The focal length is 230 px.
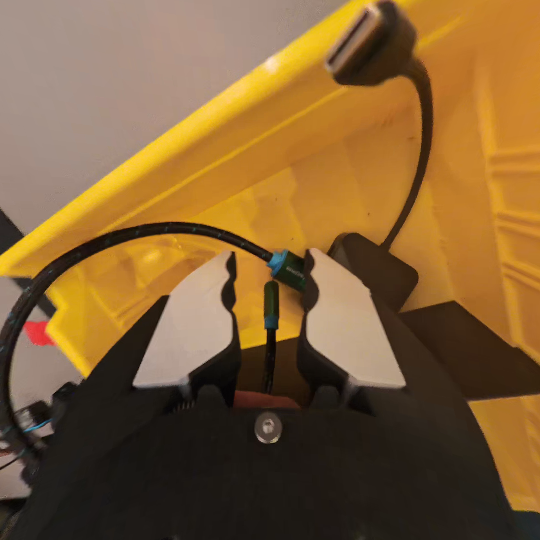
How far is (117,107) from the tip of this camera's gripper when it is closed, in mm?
154

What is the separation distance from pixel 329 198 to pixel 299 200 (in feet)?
0.07

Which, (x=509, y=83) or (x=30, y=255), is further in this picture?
(x=30, y=255)

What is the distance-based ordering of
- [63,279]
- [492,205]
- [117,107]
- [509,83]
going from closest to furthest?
[509,83]
[492,205]
[63,279]
[117,107]

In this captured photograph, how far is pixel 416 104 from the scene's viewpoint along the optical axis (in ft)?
0.40

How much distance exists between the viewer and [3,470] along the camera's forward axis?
22.78 inches

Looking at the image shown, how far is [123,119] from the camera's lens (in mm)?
166

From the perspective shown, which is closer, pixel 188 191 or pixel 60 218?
pixel 60 218

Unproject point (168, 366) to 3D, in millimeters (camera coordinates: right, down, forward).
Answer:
(-29, 28, 65)

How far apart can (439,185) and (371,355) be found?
4.53 inches

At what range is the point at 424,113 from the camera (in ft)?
0.34

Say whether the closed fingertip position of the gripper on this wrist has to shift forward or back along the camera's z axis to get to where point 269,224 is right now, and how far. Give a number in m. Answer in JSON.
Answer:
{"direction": "forward", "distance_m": 0.027}

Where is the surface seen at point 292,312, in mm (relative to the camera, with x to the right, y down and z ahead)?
(20, 37, 195)

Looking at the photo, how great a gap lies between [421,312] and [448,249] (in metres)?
0.05

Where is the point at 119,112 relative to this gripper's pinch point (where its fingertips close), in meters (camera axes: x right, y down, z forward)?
(-0.109, -0.104, 0.021)

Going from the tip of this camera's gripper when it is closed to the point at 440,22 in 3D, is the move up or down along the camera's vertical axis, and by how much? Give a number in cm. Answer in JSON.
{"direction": "up", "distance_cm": 5.1}

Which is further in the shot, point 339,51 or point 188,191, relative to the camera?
point 188,191

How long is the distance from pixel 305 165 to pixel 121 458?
15.7 cm

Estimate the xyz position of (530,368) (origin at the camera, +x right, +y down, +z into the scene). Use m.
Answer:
(0.121, 0.046, 0.105)

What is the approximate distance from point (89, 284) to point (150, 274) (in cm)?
3.9

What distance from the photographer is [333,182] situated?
149 millimetres

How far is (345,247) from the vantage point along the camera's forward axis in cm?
13.9

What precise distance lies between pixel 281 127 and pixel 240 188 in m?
0.08

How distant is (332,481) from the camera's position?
4.2cm

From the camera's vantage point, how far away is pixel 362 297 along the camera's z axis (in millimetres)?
90

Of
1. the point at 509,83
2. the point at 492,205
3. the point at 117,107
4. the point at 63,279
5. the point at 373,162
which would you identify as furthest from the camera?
the point at 117,107

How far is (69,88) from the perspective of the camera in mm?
165
